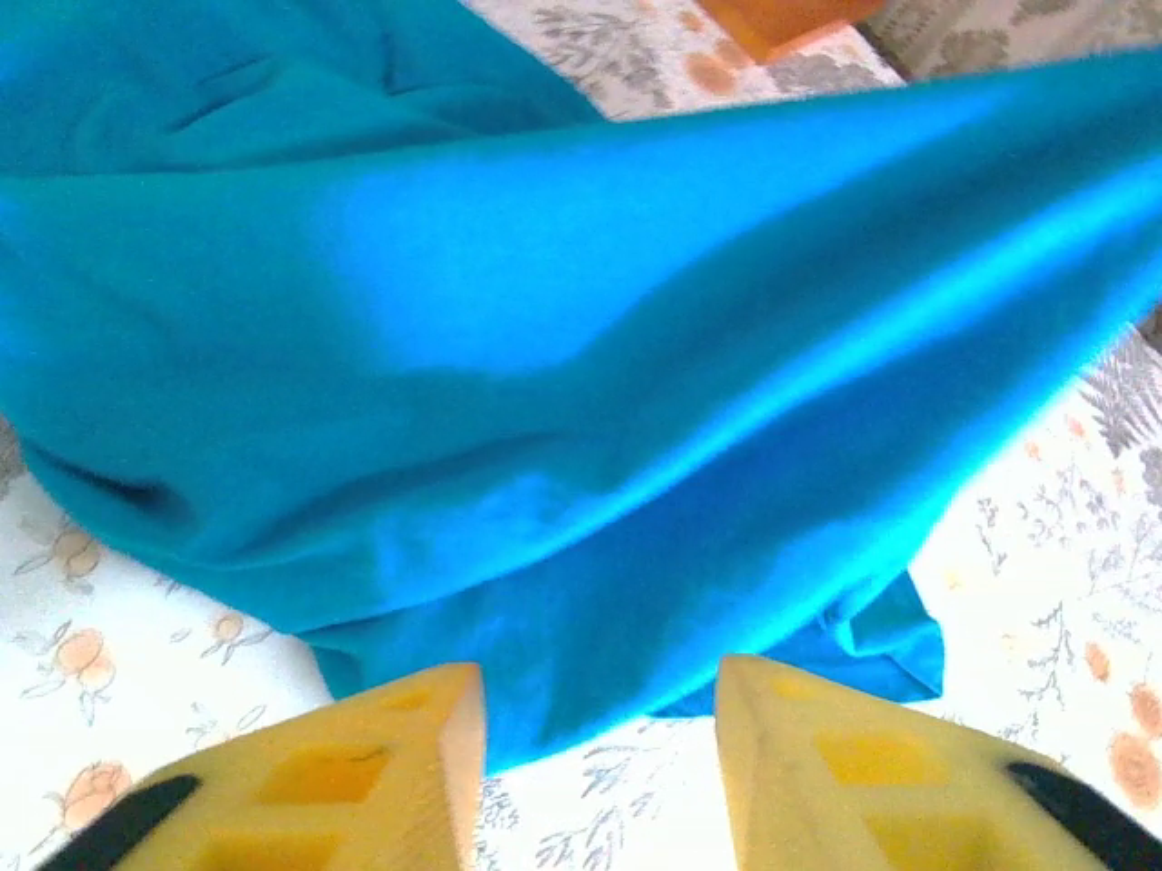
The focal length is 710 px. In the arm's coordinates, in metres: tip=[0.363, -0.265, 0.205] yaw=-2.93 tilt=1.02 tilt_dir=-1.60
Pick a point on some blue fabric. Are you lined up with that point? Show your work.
Blue fabric: at (429, 362)
Spot straight below the gripper: (409, 784)
Gap right in the picture: about -0.020 m (measured in the arm's xy plane; from this camera angle, the point appears right of the landing spot)
Gap up in the picture: about 0.109 m
Picture right, in the arm's axes = (cos(yaw), sin(yaw)) = (cos(-2.93), sin(-2.93)) = (-0.978, -0.210)
Picture up, in the arm's axes = (-sin(yaw), cos(yaw)) = (0.210, -0.978)
Move = gap right * picture right + gap up * picture up = -0.020 * (-0.978, -0.210) + 0.109 * (0.210, -0.978) = (0.042, -0.102) m
Goal = tip + move = (0.363, -0.265) + (0.042, -0.102) = (0.405, -0.367) m
Distance to move = sqrt(0.042^2 + (-0.102)^2) = 0.110 m
Lined up (within 0.02 m)? 0.110 >= 0.02, so no
